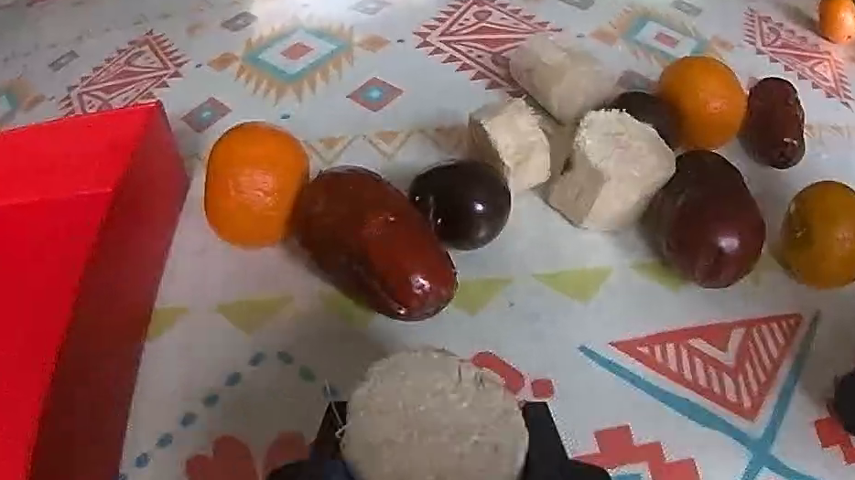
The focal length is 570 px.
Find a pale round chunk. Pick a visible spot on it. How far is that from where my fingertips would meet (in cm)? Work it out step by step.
Where the fingertips would meet: at (438, 418), depth ≈ 13.1 cm
Pale round chunk: at (435, 447), depth ≈ 9.6 cm
Ahead = object depth − fingertip depth = 9.6 − 13.1 = -3.5 cm
Right of the fingertips ≈ 0.0 cm
Down from the fingertips ≈ -0.4 cm
Total distance = √(ahead² + right² + down²) = √((-3.5)² + 0.0² + (-0.4)²) = 3.5 cm
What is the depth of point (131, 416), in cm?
13.0
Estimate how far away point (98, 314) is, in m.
0.12
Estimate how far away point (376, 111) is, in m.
0.21
